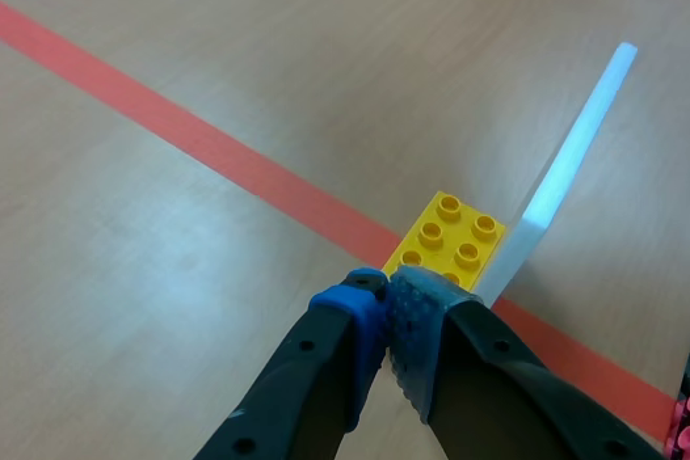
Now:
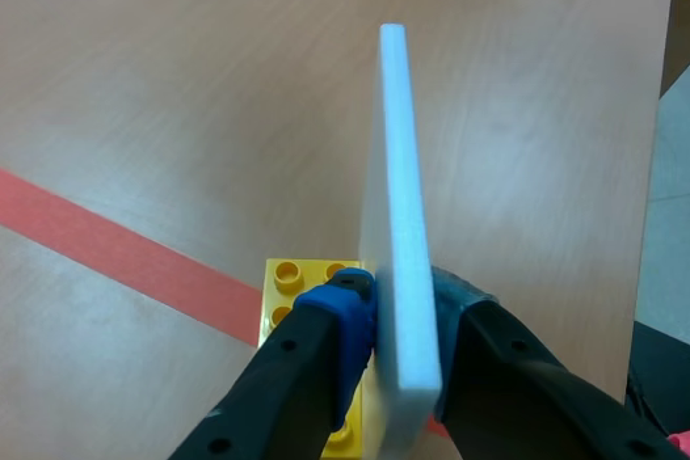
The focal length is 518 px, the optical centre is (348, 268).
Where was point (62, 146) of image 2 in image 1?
[225, 91]
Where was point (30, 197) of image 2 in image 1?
[200, 128]
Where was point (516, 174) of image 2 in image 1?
[607, 159]
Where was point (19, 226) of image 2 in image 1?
[191, 149]
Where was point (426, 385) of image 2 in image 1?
moved
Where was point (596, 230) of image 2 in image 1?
[677, 215]
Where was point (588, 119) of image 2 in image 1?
[681, 119]
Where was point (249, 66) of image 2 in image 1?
[379, 42]
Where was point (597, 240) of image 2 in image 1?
[677, 224]
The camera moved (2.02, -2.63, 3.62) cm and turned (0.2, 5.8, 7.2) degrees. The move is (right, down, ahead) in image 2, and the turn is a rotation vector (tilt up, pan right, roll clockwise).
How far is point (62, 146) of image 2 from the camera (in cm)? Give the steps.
Match in image 1: (225, 91)
Lens distortion: small
Corrected for the turn = (225, 91) rotated by (-0.2, -5.8, -7.2) degrees = (146, 108)
Disparity in x = 146 - 62 = 84 px
Pixels from centre = 146 - 348 = -202 px
Depth = (focal length * move right - pixels from centre * move ahead) / disparity = (518 * 2.02 - (-202) * 3.62) / 84 = (1046.36 - (-731.24)) / 84 = 1777.6 / 84 = 21.2 cm
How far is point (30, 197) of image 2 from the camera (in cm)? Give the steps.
Match in image 1: (200, 128)
Lens distortion: small
Corrected for the turn = (200, 128) rotated by (-0.2, -5.8, -7.2) degrees = (125, 149)
Disparity in x = 125 - 30 = 95 px
Pixels from centre = 125 - 348 = -223 px
Depth = (focal length * move right - pixels from centre * move ahead) / disparity = (518 * 2.02 - (-223) * 3.62) / 95 = (1046.36 - (-807.26)) / 95 = 1853.62 / 95 = 19.5 cm
